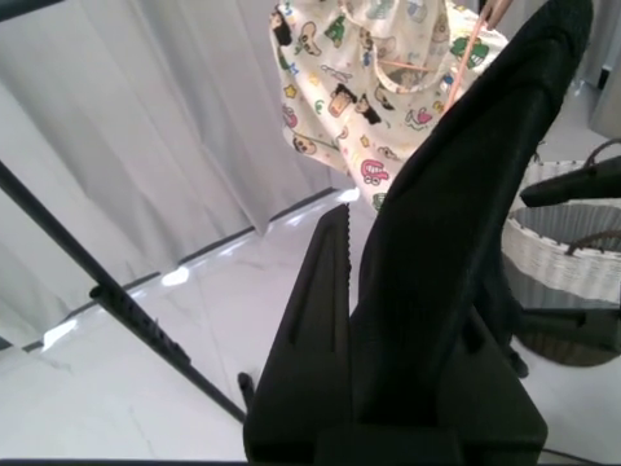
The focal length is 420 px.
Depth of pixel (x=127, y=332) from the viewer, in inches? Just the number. 61.1
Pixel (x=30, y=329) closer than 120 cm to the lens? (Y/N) N
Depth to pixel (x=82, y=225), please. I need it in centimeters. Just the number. 145.9
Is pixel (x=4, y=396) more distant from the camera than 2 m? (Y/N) N
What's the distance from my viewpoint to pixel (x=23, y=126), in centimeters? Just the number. 120.6
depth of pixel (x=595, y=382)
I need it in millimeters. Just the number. 1048
